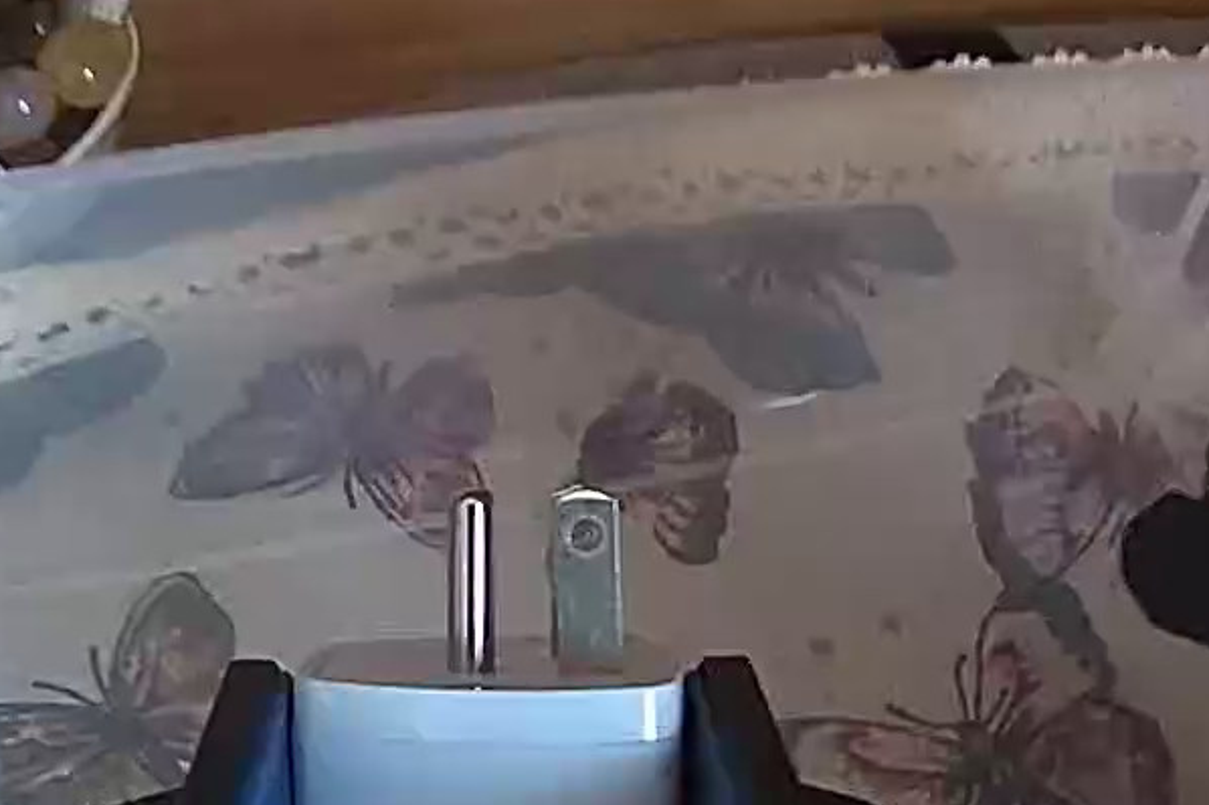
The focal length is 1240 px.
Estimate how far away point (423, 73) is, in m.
0.319
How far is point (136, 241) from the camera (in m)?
0.216
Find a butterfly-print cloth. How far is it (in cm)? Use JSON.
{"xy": [880, 359], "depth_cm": 24.0}
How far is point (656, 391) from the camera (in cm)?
23.1
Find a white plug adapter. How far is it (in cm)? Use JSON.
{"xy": [488, 795], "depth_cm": 10.2}
